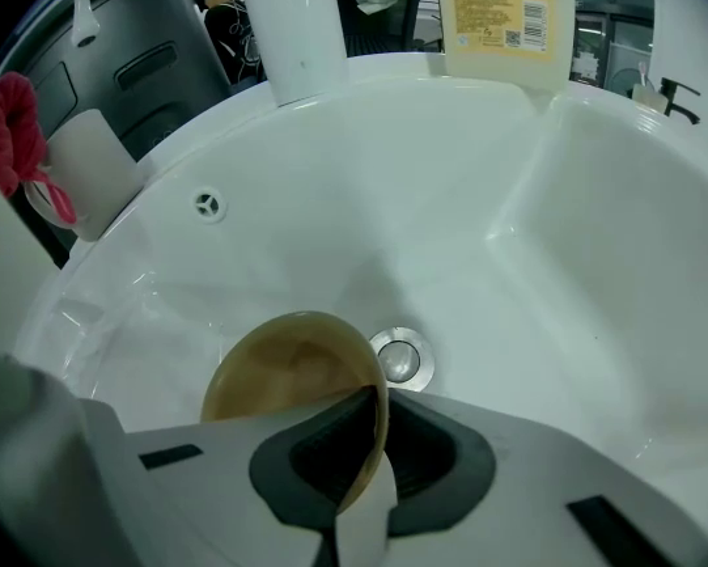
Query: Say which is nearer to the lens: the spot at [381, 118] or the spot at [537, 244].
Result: the spot at [381, 118]
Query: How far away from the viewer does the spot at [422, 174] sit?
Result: 12.2 cm
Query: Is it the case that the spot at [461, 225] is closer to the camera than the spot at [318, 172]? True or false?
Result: false
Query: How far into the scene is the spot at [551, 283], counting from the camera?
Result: 12.2 cm
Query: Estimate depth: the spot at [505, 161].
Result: 11.5 cm
